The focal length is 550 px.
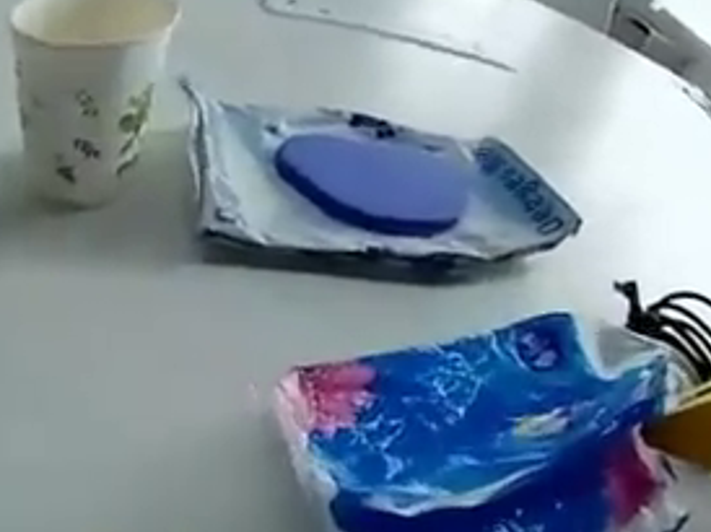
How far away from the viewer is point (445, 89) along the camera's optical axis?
454mm

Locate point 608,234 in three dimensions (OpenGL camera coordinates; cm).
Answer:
(18.5, 2.7, -37.3)

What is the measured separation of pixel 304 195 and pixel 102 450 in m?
0.155

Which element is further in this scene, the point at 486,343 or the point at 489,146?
the point at 489,146

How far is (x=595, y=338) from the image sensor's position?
209 millimetres

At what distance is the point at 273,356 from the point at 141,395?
51 millimetres

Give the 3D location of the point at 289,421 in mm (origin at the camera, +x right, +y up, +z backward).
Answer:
(-20, -47, -162)

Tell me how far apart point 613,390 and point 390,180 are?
16.1 cm

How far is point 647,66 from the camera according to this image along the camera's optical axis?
1247 mm

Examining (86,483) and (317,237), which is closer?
(86,483)

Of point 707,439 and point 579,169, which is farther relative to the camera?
point 579,169

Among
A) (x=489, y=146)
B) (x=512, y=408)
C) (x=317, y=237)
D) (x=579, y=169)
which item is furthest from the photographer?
(x=579, y=169)

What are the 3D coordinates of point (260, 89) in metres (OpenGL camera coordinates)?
(-0.061, 0.115, -0.340)

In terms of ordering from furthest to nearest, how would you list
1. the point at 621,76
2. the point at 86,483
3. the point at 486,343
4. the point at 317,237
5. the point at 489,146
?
the point at 621,76, the point at 489,146, the point at 317,237, the point at 486,343, the point at 86,483

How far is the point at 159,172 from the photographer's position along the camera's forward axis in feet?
0.810

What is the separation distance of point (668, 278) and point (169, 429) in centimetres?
36.3

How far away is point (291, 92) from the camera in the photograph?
0.351 m

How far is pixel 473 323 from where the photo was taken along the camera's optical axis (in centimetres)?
24.8

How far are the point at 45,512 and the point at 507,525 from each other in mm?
136

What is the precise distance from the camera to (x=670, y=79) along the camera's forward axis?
4.309 ft

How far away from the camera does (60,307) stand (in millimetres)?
177

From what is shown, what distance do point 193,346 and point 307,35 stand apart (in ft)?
1.127

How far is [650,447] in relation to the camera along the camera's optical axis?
16.6cm
